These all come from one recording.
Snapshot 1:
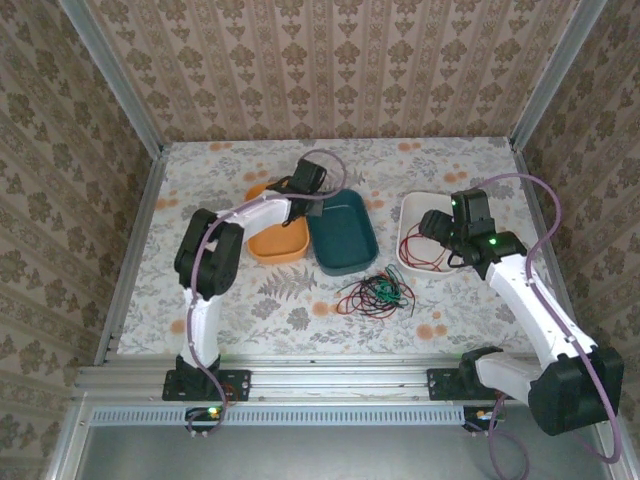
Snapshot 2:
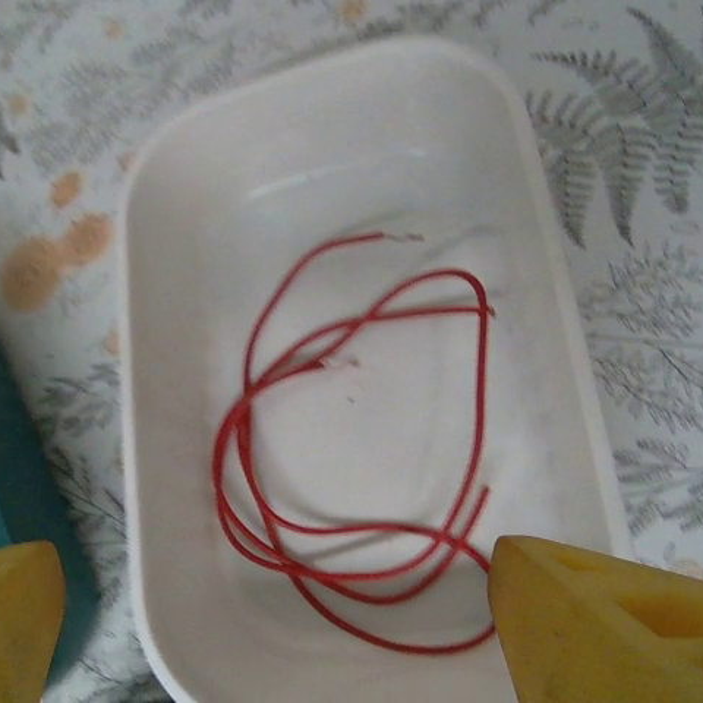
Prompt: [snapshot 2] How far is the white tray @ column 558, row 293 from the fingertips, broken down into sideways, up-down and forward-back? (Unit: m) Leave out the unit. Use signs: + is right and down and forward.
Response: [0.090, -0.013, 0.099]

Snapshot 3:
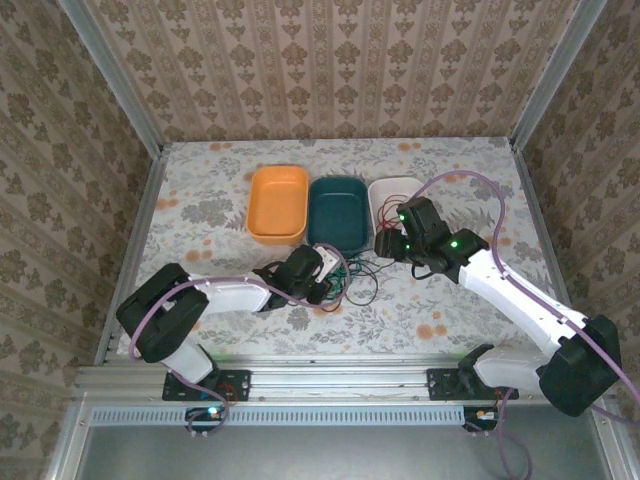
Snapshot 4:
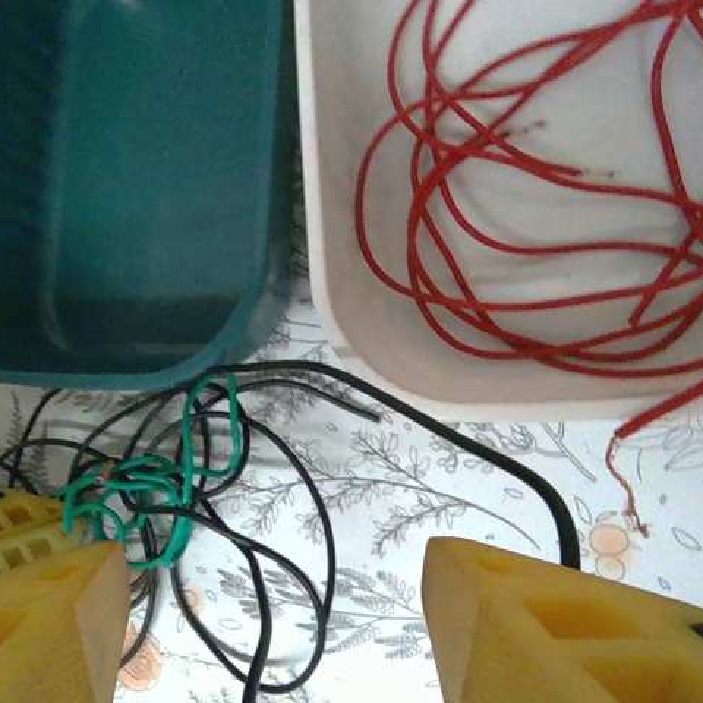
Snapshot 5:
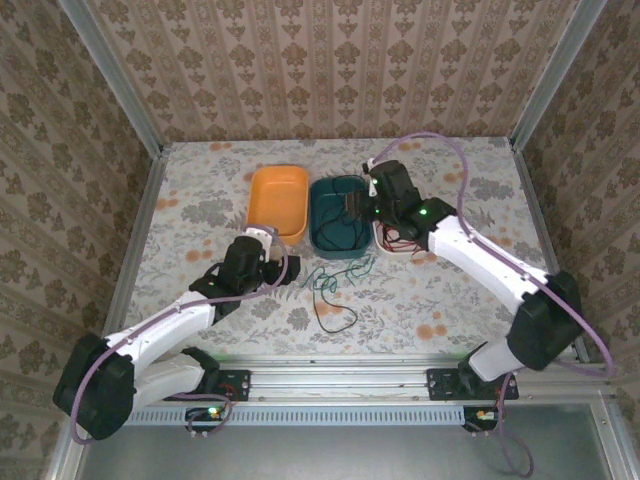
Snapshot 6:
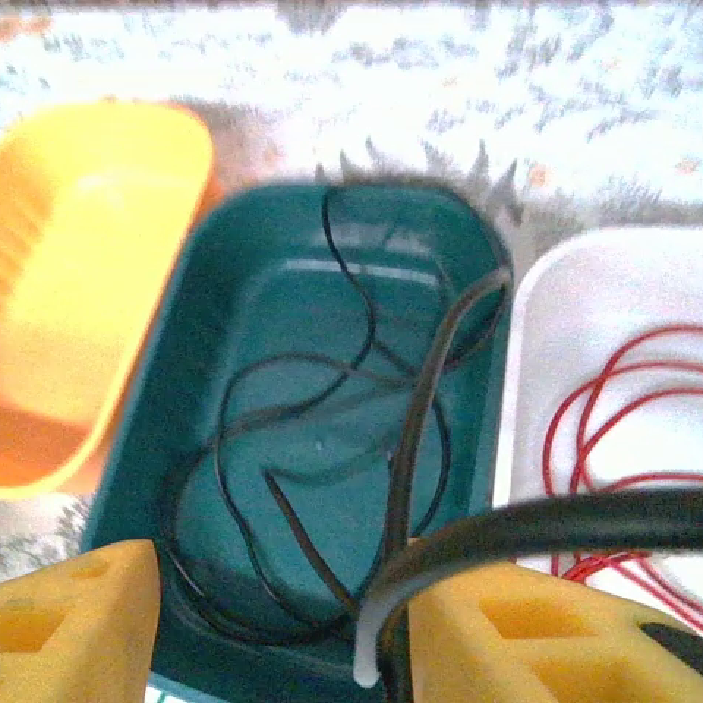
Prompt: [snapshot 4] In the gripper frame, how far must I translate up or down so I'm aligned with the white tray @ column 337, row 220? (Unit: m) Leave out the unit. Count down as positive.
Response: -0.027

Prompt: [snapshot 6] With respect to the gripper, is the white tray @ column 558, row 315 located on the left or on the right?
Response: right

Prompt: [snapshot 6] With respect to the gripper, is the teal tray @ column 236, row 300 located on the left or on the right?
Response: left

